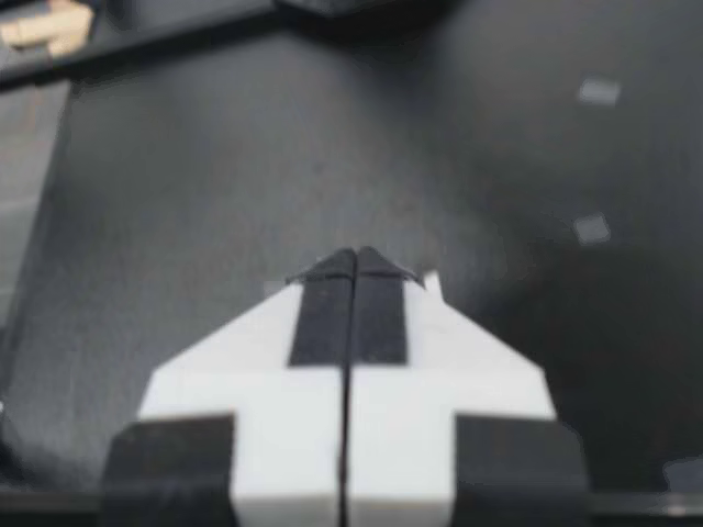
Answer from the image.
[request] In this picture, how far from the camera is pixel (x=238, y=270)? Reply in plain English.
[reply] The depth is 20.4 in.
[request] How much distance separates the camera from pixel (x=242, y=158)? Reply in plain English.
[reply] Close to 23.5 in.
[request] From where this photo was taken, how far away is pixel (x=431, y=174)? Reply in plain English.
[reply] Depth: 21.0 in.
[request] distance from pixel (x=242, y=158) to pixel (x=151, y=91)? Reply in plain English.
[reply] Around 6.5 in, point to point.
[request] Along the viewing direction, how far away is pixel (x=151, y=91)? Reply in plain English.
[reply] Close to 27.2 in.
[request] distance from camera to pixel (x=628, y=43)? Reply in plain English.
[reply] That's 22.4 in.
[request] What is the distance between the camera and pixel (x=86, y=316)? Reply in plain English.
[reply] Close to 20.7 in.
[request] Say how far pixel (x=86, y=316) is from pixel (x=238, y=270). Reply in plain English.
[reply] Estimated: 4.8 in.
